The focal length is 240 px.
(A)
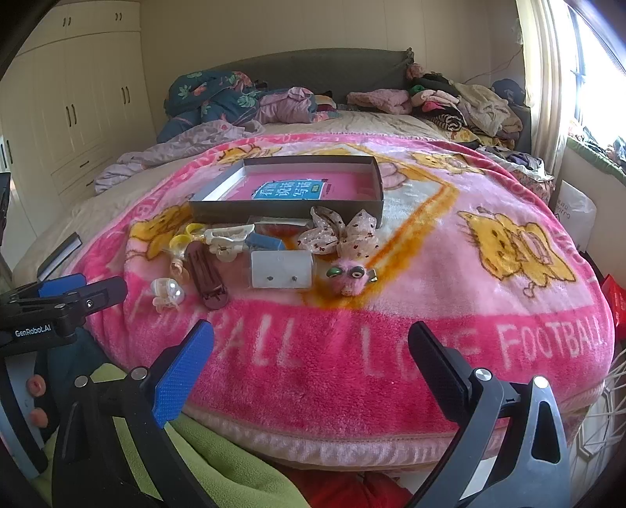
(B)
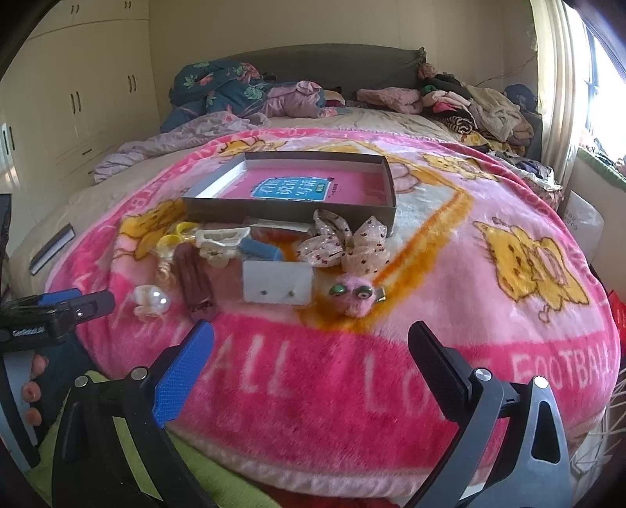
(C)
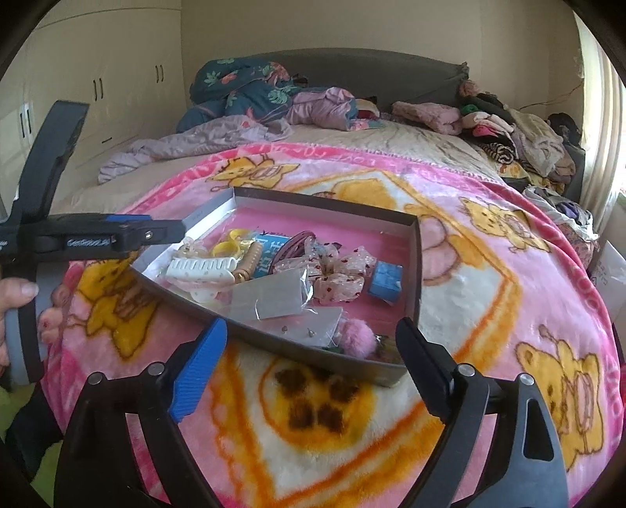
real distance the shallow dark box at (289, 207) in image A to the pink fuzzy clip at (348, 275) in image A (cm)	14
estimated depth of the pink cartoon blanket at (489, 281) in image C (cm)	25
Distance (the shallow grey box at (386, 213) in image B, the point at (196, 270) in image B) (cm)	23
